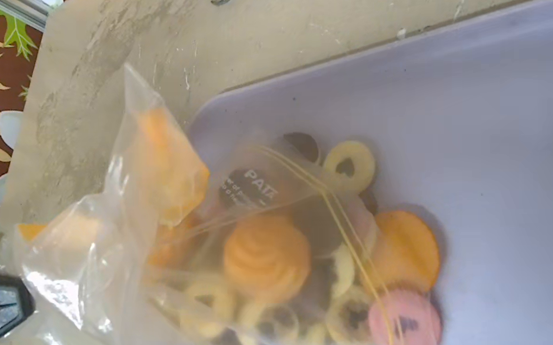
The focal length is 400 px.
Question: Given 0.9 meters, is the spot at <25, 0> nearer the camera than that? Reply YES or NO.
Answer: YES

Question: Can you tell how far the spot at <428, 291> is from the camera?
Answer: 20.0 centimeters

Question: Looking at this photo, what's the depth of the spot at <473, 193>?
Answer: 20.5 centimeters

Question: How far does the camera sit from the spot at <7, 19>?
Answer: 65.8 centimeters

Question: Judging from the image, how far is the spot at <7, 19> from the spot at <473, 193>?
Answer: 79.1 centimeters

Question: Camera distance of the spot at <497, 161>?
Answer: 20.2 centimeters

